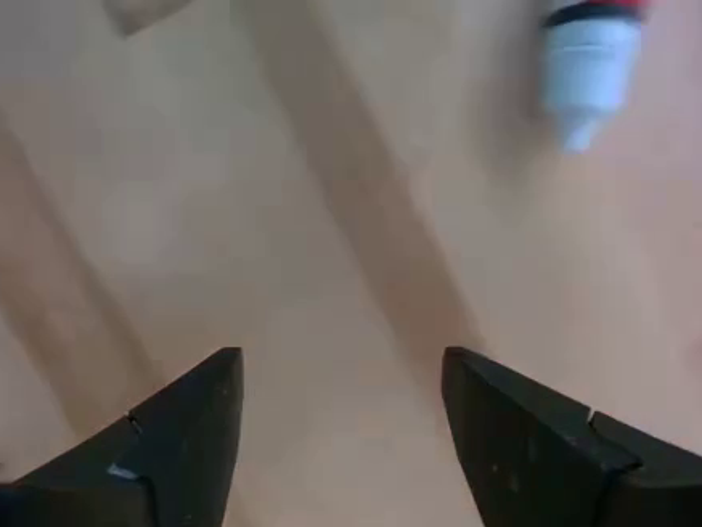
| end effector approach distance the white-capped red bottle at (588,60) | 2.3cm |
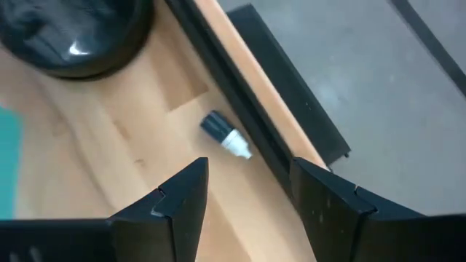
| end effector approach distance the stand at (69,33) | 10.7cm |
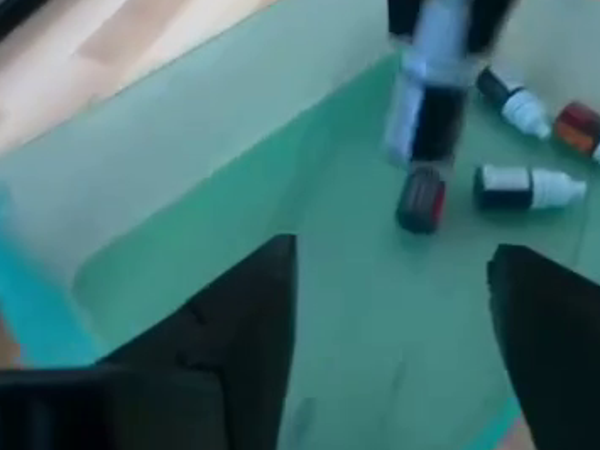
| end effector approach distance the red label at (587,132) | 15.3cm |
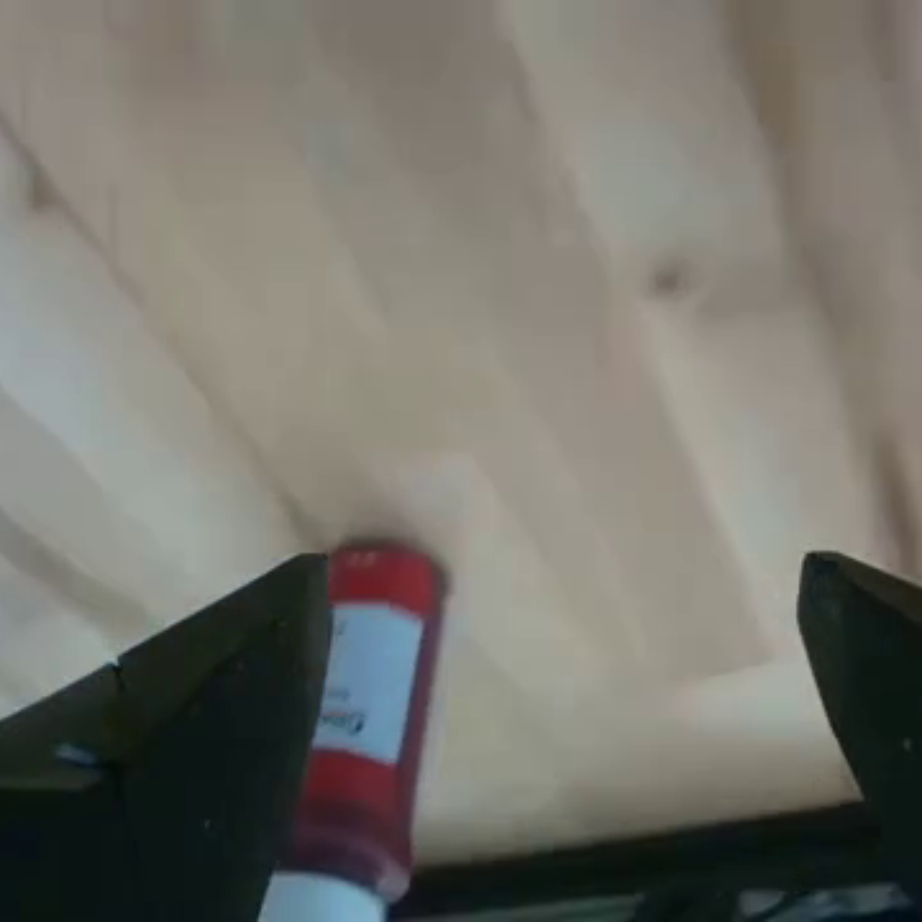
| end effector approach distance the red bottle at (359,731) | 4.6cm |
